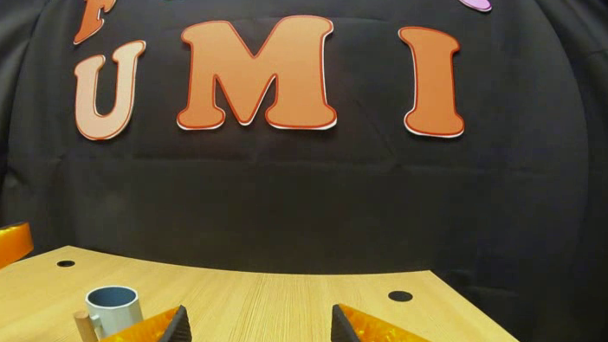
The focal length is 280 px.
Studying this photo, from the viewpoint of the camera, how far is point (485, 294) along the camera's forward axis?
55.9 centimetres

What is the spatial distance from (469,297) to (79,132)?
1.227 metres

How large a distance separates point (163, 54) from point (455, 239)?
856 millimetres

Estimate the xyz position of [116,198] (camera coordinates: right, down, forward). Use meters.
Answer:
(-0.503, 0.078, 0.627)

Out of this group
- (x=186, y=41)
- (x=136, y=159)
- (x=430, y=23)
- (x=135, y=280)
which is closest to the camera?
(x=135, y=280)

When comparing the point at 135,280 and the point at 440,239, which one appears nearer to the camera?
the point at 135,280

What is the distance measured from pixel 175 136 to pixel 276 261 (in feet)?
1.325

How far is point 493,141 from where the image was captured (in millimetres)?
519

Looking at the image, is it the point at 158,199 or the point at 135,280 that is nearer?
the point at 135,280

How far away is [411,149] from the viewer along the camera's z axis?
0.543 m

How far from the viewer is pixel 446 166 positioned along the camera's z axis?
1.773ft

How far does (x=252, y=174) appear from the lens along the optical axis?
0.585m

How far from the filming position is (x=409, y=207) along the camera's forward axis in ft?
1.843

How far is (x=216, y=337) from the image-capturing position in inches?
12.17

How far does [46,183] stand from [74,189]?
0.537 feet

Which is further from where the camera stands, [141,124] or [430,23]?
[141,124]

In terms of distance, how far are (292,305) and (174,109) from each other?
1.763 ft

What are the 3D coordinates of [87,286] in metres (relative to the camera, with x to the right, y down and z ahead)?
(-0.409, 0.249, 0.369)

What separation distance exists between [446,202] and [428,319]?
28.5cm

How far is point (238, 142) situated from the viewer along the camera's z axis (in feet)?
1.899

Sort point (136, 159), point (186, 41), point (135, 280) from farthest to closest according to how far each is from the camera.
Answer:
point (136, 159) > point (186, 41) > point (135, 280)

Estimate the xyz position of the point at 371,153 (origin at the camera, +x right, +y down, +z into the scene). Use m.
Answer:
(0.138, -0.041, 0.553)

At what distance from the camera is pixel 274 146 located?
0.572 metres
